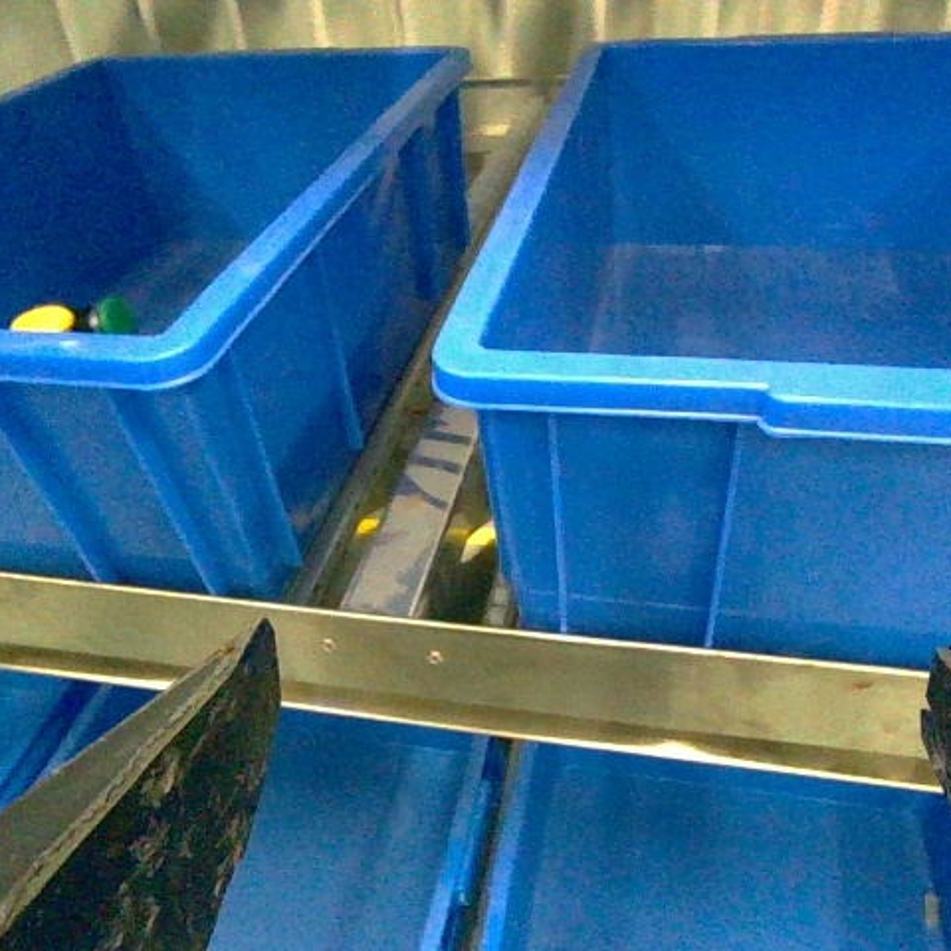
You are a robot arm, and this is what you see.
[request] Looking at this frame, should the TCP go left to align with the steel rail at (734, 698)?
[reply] No
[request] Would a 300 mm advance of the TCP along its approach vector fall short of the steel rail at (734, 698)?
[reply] No
